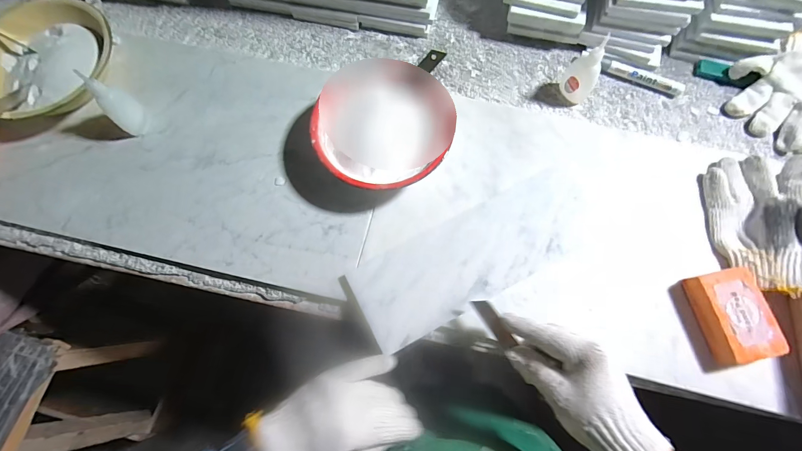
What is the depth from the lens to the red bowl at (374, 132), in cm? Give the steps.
Opposite edges: (309, 123), (456, 123)
Physical span across the line of sight ≈ 17.9 cm
Apparent span = 456 - 309 = 147 px
Focal length ≈ 350 px
Distance from the camera = focal length * physical span / apparent span = 350 * 17.9 / 147 = 42.6 cm
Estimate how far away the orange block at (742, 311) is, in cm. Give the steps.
Opposite edges: (714, 271), (756, 361)
Physical span across the line of sight ≈ 10.8 cm
Apparent span = sqrt((756 - 714)^2 + (361 - 271)^2) = 99 px
Distance from the camera = focal length * physical span / apparent span = 350 * 10.8 / 99 = 38.2 cm
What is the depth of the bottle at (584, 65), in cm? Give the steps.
Opposite edges: (610, 36), (565, 98)
Physical span across the line of sight ≈ 9.9 cm
Apparent span = sqrt((610 - 565)^2 + (98 - 36)^2) = 77 px
Distance from the camera = focal length * physical span / apparent span = 350 * 9.9 / 77 = 45.0 cm
